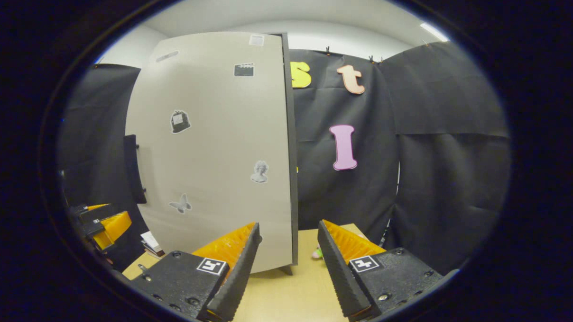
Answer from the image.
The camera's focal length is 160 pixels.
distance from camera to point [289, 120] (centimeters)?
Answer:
32.9
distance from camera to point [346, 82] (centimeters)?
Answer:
86.9
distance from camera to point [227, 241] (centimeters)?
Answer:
10.2
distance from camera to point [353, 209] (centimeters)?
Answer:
93.5
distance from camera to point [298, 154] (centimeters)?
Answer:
88.4
